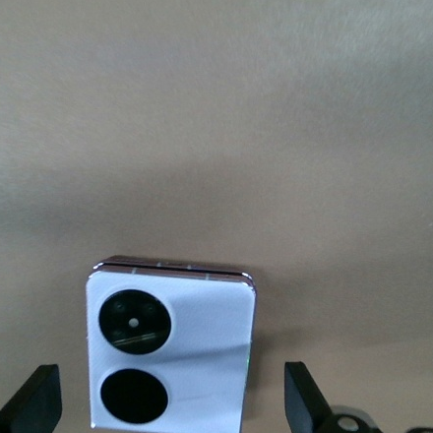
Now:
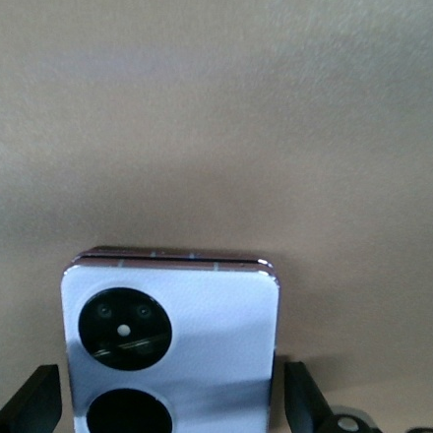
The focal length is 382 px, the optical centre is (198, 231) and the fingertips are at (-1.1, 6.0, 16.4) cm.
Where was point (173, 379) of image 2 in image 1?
[170, 362]
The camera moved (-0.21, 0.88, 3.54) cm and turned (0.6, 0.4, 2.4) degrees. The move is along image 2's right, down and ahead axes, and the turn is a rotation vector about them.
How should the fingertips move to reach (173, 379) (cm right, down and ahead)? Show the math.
Match in image 1: (170, 362)
Lens distortion: small
With the camera's turn undone = (170, 362) rotated by (-0.6, -0.4, -2.4) degrees = (173, 368)
Disparity in y = 368 - 379 = -11 px
Pixels from centre = 368 - 231 = 137 px
Depth = (focal length · move down - pixels from centre · move ahead) / disparity = (382 · 0.88 - 137 · 3.54) / (-11) = (336.16 - 484.98) / (-11) = -148.82 / (-11) = 13.5 cm
Right of the camera = (x - centre x) · depth / focal length = (173 - 198) · 13.5 / 382 = -0.9 cm
Down from the camera = (y - centre y) · depth / focal length = (379 - 231) · 13.5 / 382 = 5.2 cm
From the fingertips = (right, down, depth) - fingertips = (-0.9, 5.2, 13.5) - (-1.1, 6.0, 16.4) = (0.2, -0.8, -2.9) cm
Would closing now pinch that exact spot? maybe
